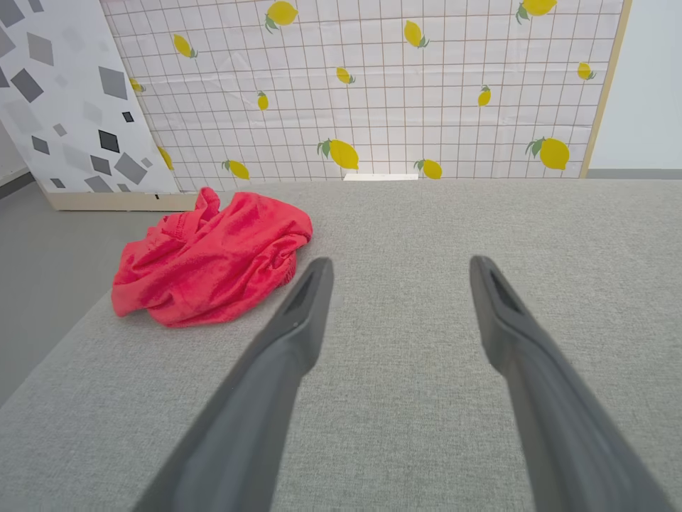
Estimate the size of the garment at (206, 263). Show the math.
Actual span ≈ 15.5 cm
Opposite edges: (145, 309), (288, 204)
Span in the image = √((288 − 145)² + (309 − 204)²) = 177 px
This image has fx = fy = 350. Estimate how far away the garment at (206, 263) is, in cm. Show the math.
Distance from the camera = focal length × actual span ÷ span in the image = 350 × 15.5 ÷ 177 = 30.6 cm
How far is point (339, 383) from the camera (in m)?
0.243
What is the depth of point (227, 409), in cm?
6.1
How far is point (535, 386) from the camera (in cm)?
6.7
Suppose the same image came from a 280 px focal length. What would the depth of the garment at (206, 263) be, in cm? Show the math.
Distance from the camera = focal length × actual span ÷ span in the image = 280 × 15.5 ÷ 177 = 24.5 cm
